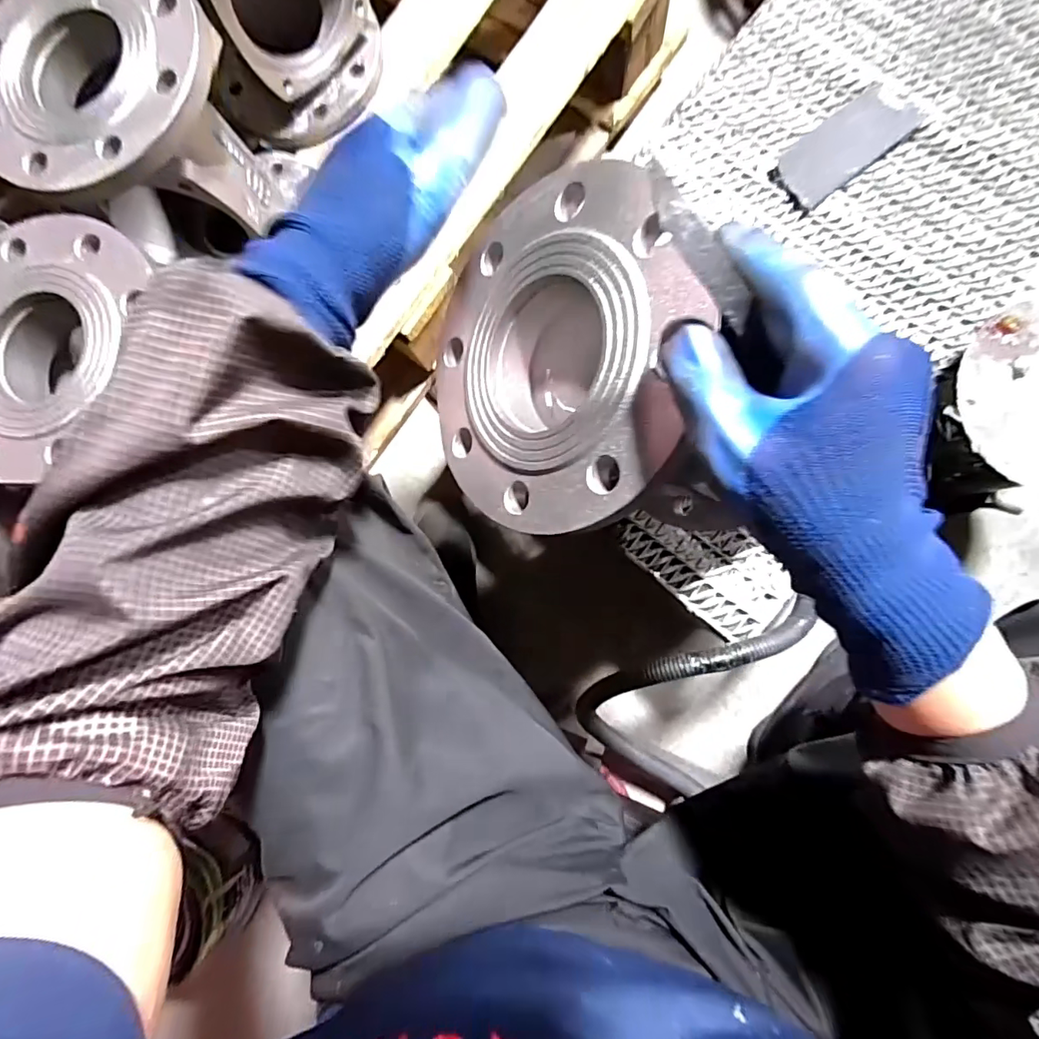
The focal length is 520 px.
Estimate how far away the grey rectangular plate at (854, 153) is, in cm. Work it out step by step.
Endpoints: (788, 195), (912, 103)
Actual size ≈ 15.2 cm
Apparent size = √((912 − 788)² + (195 − 103)²) = 154 px
Distance = focal length × actual size ÷ apparent size = 520 × 15.2 ÷ 154 = 51.3 cm
